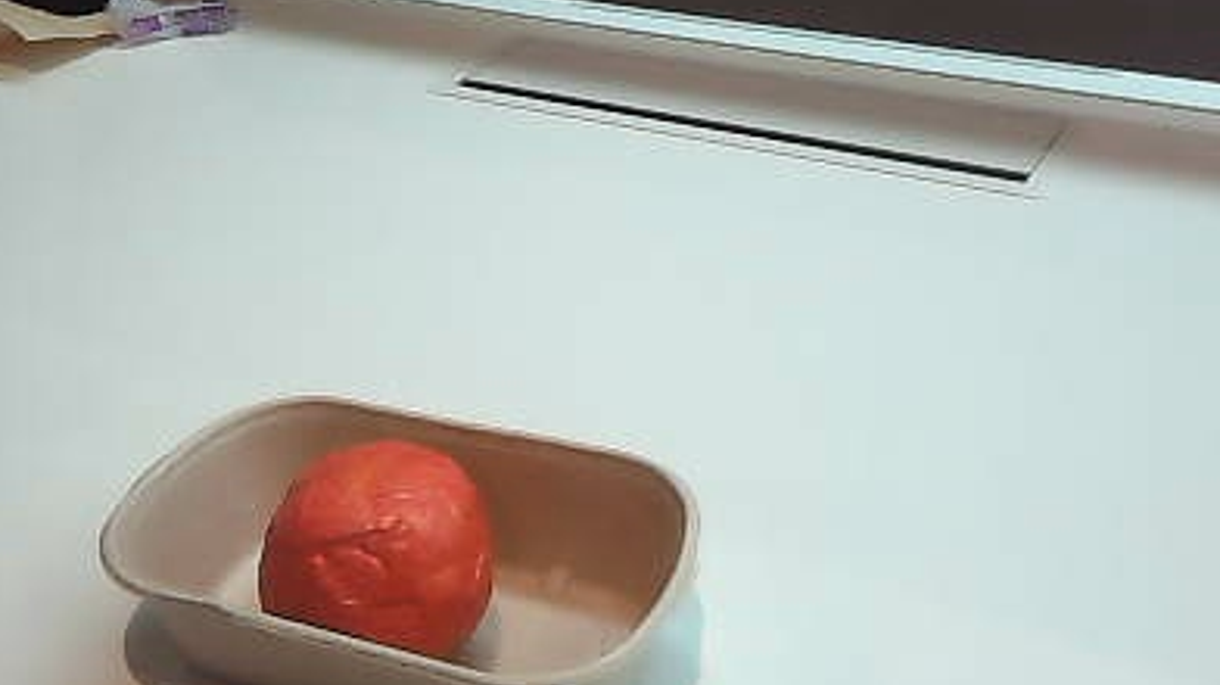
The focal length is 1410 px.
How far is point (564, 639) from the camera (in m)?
0.466
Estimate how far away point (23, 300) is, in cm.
69.3
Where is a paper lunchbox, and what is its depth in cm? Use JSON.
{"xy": [608, 683], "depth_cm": 39.8}
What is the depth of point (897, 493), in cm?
52.9
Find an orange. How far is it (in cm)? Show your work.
Position in the image: (381, 543)
Endpoints: (274, 509), (493, 568)
Apparent span = sqrt((493 - 274)**2 + (568 - 509)**2) = 227 px
True span ~ 6.9 cm
Depth = focal length * true span / apparent span = 1410 * 6.9 / 227 = 42.9 cm
